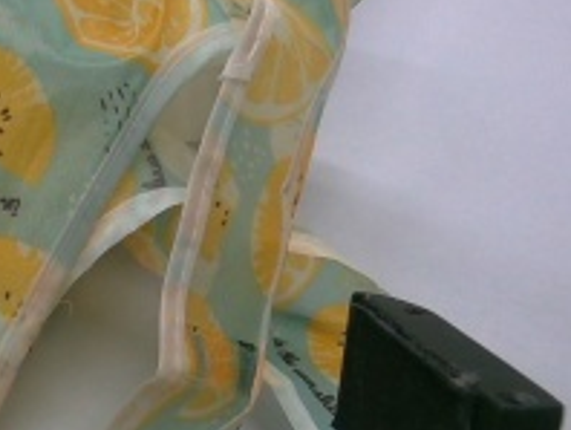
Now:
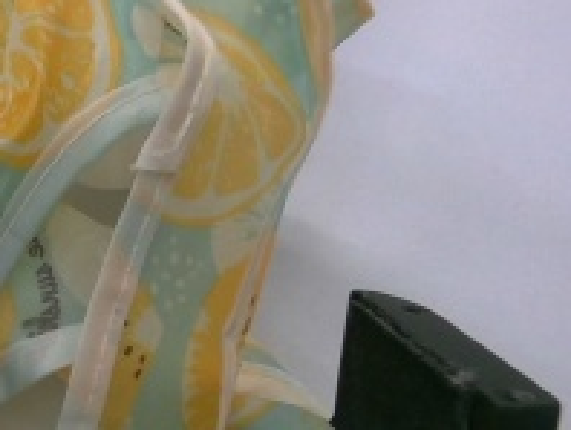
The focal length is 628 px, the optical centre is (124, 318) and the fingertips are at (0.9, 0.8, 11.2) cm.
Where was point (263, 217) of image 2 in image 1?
[304, 125]
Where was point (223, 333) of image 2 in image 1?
[277, 206]
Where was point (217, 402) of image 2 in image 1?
[275, 257]
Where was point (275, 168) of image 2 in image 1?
[313, 90]
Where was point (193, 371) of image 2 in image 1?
[258, 232]
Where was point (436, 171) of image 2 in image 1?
[433, 122]
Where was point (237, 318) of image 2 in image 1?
[287, 197]
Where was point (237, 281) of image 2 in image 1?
[287, 169]
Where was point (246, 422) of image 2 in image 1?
[294, 298]
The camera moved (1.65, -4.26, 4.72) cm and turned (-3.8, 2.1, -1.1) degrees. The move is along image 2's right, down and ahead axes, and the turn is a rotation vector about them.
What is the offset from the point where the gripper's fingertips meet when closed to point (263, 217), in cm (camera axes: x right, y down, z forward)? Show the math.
Same point in image 1: (304, 125)
Lens distortion: small
Corrected for the turn = (304, 125) rotated by (3.8, -2.1, 1.1) degrees = (287, 84)
Disparity in y = 84 - 217 = -133 px
Pixels from centre = 84 - 318 = -234 px
Depth = (focal length * move down - pixels from centre * move ahead) / disparity = (628 * (-4.26) - (-234) * 4.72) / (-133) = (-2675.28 - (-1104.48)) / (-133) = -1570.8 / (-133) = 11.8 cm
Right of the camera = (x - centre x) * depth / focal length = (263 - 124) * 11.8 / 628 = 2.6 cm
Down from the camera = (y - centre y) * depth / focal length = (217 - 318) * 11.8 / 628 = -1.9 cm
Offset = (right, down, depth) - fingertips = (2.6, -1.9, 11.8) - (0.9, 0.8, 11.2) = (1.7, -2.7, 0.6) cm
If I closed now, would that point be between the fingertips? no
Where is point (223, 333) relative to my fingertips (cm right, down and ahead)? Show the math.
Same point in image 1: (277, 206)
Lens distortion: small
Corrected for the turn = (277, 206) rotated by (3.8, -2.1, 1.1) degrees = (257, 166)
Disparity in y = 166 - 333 = -167 px
Pixels from centre = 166 - 318 = -152 px
Depth = (focal length * move down - pixels from centre * move ahead) / disparity = (628 * (-4.26) - (-152) * 4.72) / (-167) = (-2675.28 - (-717.44)) / (-167) = -1957.84 / (-167) = 11.7 cm
Right of the camera = (x - centre x) * depth / focal length = (223 - 124) * 11.7 / 628 = 1.8 cm
Down from the camera = (y - centre y) * depth / focal length = (333 - 318) * 11.7 / 628 = 0.3 cm
Offset = (right, down, depth) - fingertips = (1.8, 0.3, 11.7) - (0.9, 0.8, 11.2) = (0.9, -0.5, 0.5) cm
If I closed now, would that point be between the fingertips? maybe
